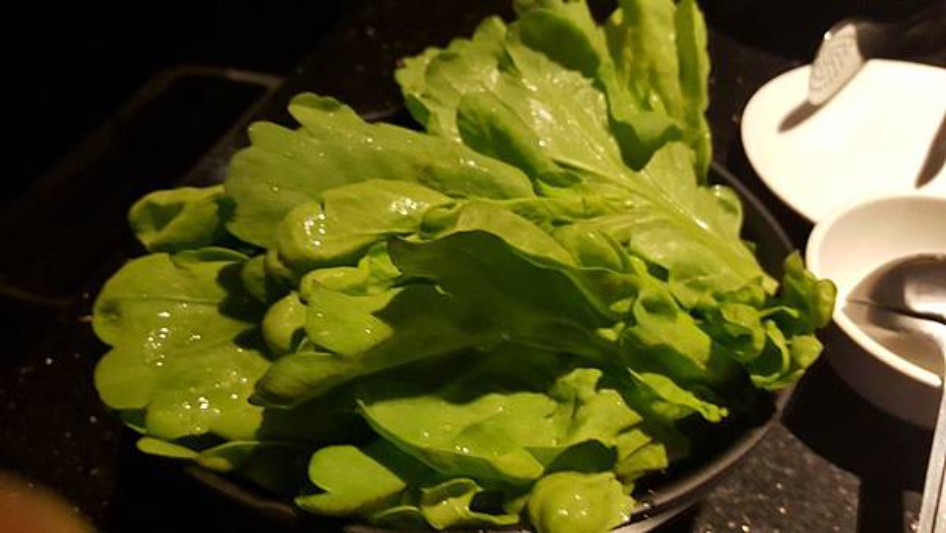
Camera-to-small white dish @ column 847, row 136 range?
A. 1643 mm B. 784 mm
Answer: B.
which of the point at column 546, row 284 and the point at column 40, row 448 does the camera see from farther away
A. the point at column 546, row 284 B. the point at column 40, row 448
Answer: B.
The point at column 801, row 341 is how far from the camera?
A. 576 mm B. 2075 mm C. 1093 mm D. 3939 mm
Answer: A.
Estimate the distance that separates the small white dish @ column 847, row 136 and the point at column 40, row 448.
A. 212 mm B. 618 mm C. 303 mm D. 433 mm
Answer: D.
